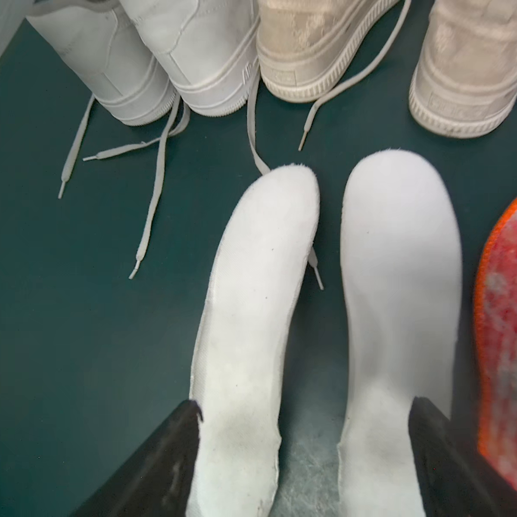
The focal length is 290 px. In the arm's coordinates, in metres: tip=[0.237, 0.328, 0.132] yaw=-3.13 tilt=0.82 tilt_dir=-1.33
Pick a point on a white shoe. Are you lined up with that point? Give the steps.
White shoe: at (481, 36)
Spot straight below the gripper: (345, 387)
Error right in the image ≈ 0.101 m
Error up in the image ≈ 0.204 m
Image right, in the arm's axes = (cos(yaw), sin(yaw)) = (cos(-3.13), sin(-3.13)) = (-1.000, -0.012)
Image up, in the arm's axes = (-sin(yaw), cos(yaw)) = (0.012, -1.000)
Move = error right * image right + error up * image up = 0.101 * (-1.000, -0.012) + 0.204 * (0.012, -1.000) = (-0.099, -0.205) m
Goal = tip + move = (0.237, 0.328) + (-0.099, -0.205) = (0.138, 0.123) m
Length of the move = sqrt((-0.099)^2 + (-0.205)^2) = 0.228 m
Lined up (within 0.02 m)? 0.228 >= 0.02, so no
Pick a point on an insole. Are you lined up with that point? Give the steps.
Insole: at (398, 234)
Spot straight below the gripper: (345, 387)
Error right in the image ≈ 0.044 m
Error up in the image ≈ 0.097 m
Image right, in the arm's axes = (cos(yaw), sin(yaw)) = (cos(-3.13), sin(-3.13)) = (-1.000, -0.012)
Image up, in the arm's axes = (-sin(yaw), cos(yaw)) = (0.012, -1.000)
Move = error right * image right + error up * image up = 0.044 * (-1.000, -0.012) + 0.097 * (0.012, -1.000) = (-0.043, -0.098) m
Goal = tip + move = (0.237, 0.328) + (-0.043, -0.098) = (0.194, 0.230) m
Length of the move = sqrt((-0.043)^2 + (-0.098)^2) = 0.107 m
Lined up (within 0.02 m)? 0.107 >= 0.02, so no
